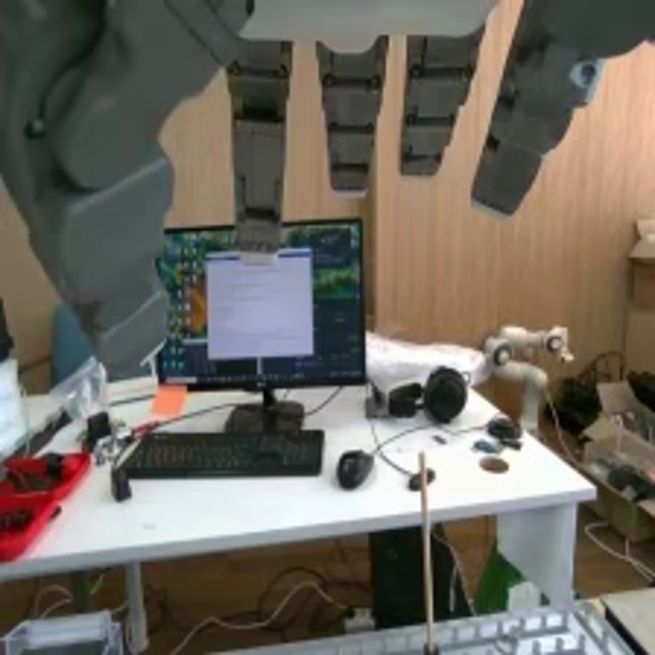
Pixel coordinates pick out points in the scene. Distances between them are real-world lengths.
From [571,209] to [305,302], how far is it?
266.9 cm

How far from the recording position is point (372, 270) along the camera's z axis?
2696 mm

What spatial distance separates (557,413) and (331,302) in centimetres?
269.5

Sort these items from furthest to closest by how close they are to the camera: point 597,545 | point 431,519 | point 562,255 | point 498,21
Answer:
1. point 562,255
2. point 498,21
3. point 597,545
4. point 431,519

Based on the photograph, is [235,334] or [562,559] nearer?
[562,559]

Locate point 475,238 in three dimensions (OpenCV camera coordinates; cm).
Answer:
(97.4, -44.9, 271.4)

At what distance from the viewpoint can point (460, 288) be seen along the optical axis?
2.73 m

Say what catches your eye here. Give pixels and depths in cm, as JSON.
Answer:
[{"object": "monitor", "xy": [264, 314], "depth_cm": 103.6}, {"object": "keyboard", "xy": [226, 457], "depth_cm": 88.6}]

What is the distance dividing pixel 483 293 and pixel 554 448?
0.93 m

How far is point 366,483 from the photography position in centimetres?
80.2

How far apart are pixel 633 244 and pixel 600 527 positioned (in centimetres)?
179.6

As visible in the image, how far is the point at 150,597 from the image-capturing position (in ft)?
5.38

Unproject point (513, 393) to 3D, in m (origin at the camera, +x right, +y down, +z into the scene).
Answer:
(1.362, 0.381, 2.996)

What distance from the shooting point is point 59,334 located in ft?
7.71

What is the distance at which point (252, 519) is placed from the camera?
71.6 centimetres

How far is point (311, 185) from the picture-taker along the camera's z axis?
9.097ft

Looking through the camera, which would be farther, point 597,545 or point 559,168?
point 559,168

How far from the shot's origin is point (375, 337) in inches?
44.73
